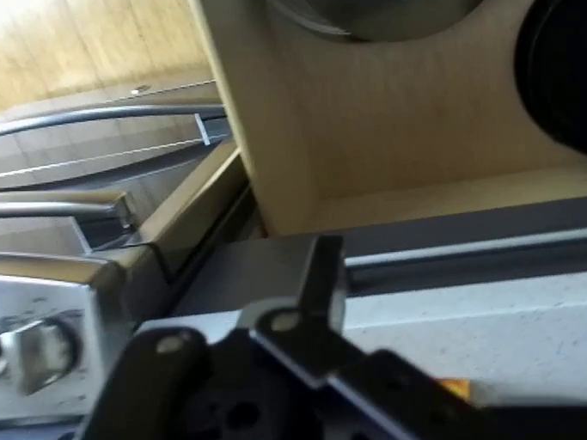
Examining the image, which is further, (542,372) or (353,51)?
(353,51)

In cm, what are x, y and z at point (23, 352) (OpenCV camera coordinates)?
(-20.9, 10.4, 54.4)

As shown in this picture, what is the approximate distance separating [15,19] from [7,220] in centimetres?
78.4

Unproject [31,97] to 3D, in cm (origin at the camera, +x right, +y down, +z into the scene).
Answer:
(-56.1, -26.9, 147.2)

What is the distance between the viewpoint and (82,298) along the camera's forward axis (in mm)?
541

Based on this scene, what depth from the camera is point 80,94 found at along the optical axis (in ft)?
4.47

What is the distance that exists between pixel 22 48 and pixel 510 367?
4.204 feet

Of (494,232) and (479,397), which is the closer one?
(479,397)

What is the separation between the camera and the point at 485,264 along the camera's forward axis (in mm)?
519

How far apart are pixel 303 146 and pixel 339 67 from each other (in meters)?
0.13

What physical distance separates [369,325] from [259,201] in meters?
0.33

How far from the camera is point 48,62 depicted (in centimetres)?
141.3

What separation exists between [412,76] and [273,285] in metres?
0.40

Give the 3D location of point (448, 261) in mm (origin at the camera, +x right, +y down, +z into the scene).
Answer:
(134, 36, 535)

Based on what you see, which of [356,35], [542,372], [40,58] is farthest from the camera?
[40,58]

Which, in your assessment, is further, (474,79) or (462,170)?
(462,170)

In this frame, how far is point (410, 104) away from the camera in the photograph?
0.87 meters

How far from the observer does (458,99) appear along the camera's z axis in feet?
2.77

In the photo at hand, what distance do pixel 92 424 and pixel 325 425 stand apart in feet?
0.11

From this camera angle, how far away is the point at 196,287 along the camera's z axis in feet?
2.14

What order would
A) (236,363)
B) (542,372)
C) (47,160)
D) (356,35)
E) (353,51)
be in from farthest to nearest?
(47,160)
(353,51)
(356,35)
(542,372)
(236,363)

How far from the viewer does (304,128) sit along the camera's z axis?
3.039 feet

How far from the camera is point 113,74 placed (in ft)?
4.56
